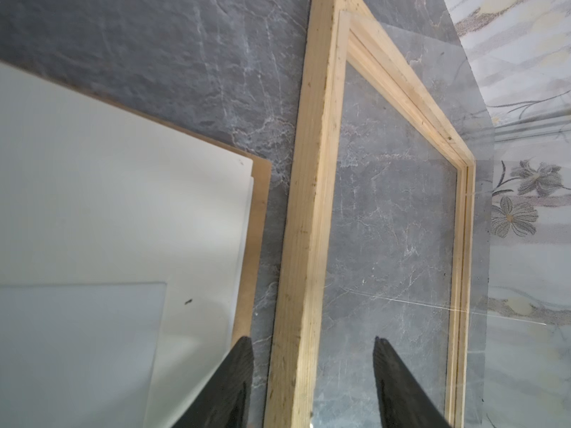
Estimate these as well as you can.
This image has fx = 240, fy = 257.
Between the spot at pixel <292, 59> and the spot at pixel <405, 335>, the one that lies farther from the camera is the spot at pixel <405, 335>.
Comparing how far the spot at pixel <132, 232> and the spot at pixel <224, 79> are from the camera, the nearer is the spot at pixel <132, 232>.
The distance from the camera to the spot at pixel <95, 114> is 8.0cm.
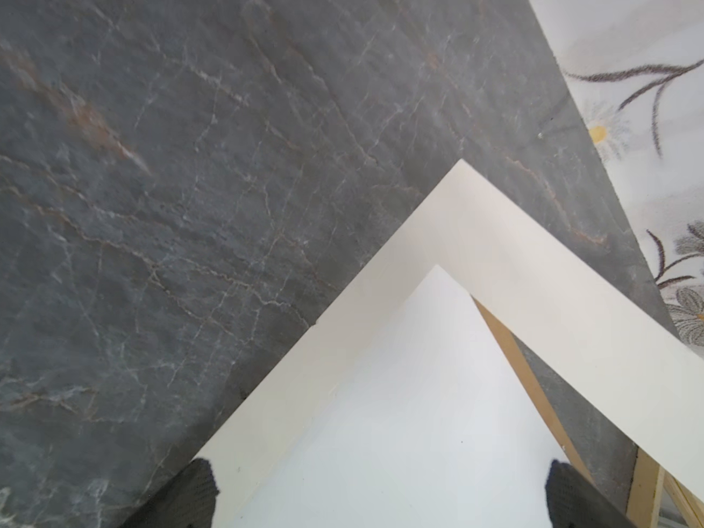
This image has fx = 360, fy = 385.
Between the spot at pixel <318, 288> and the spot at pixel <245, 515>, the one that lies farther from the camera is the spot at pixel <318, 288>.
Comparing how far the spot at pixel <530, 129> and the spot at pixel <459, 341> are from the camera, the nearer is the spot at pixel <459, 341>.
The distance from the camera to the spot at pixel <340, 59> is 21.3cm.
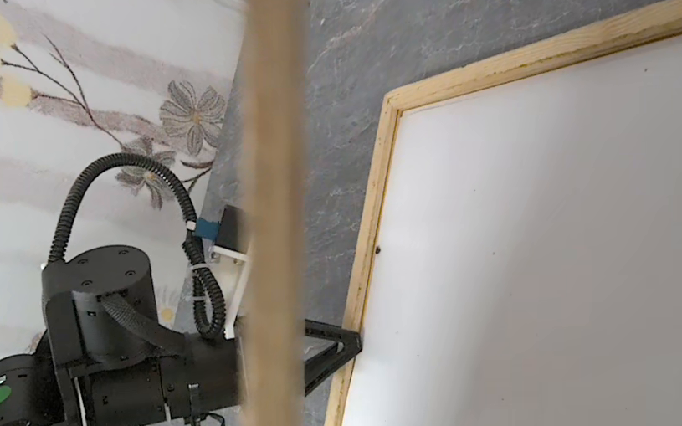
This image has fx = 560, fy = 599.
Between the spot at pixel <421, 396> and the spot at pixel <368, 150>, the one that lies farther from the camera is the spot at pixel <368, 150>.
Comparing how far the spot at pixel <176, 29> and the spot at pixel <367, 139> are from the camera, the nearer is the spot at pixel <367, 139>.
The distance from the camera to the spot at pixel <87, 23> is 77.0cm.
